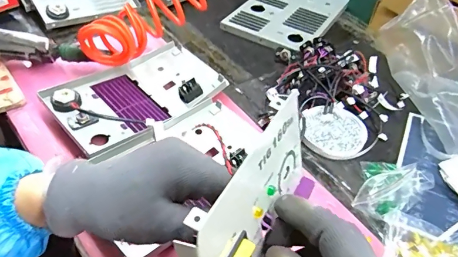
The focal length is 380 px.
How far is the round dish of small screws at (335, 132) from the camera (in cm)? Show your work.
Endpoints: (303, 134), (367, 134)
Actual size ≈ 9.4 cm
Size in pixels = 367 - 303 = 64 px
Distance from the camera = focal length · actual size / size in pixels = 380 · 9.4 / 64 = 55.8 cm
